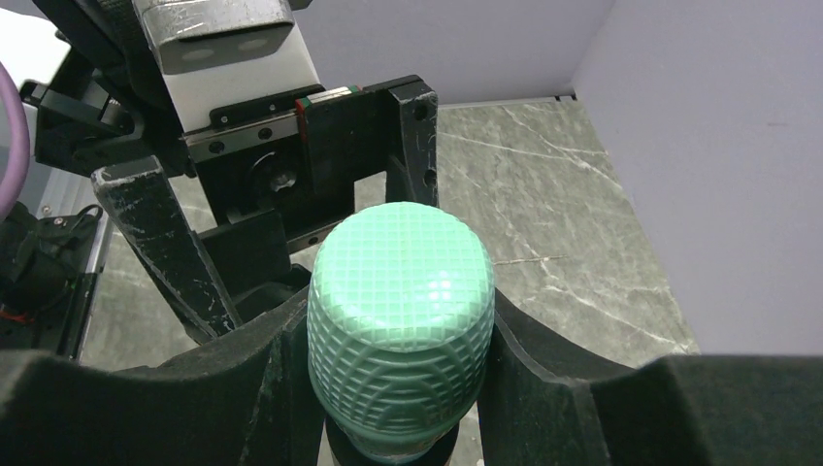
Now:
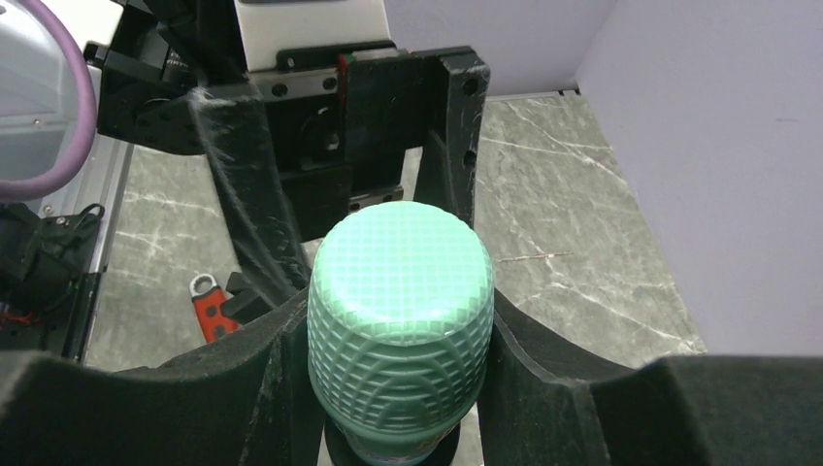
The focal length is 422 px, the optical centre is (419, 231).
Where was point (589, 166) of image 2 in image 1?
[585, 170]
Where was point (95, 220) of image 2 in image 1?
[93, 221]
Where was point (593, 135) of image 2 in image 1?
[589, 140]
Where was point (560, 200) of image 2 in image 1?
[556, 204]
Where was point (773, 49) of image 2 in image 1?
[764, 54]
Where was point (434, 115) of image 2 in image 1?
moved
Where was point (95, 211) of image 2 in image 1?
[93, 212]
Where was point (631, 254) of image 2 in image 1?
[626, 258]
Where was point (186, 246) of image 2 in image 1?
hidden
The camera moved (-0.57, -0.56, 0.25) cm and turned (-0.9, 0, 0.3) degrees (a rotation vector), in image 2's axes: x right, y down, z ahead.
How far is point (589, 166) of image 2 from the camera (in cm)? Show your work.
In image 1: (585, 170)
Lens distortion: small
Without the rotation = (585, 170) rotated by (0.9, 0, -0.3) degrees = (585, 162)
Shift in x = 585 − 589 = -4 px, too small to triangulate
Estimated depth ≈ 62.7 cm
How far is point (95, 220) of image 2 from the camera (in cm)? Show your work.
In image 1: (93, 221)
Lens distortion: small
Without the rotation = (93, 221) rotated by (0.9, 0, -0.3) degrees = (93, 216)
Shift in y = 216 − 220 = -4 px, too small to triangulate
Estimated depth ≈ 53.4 cm
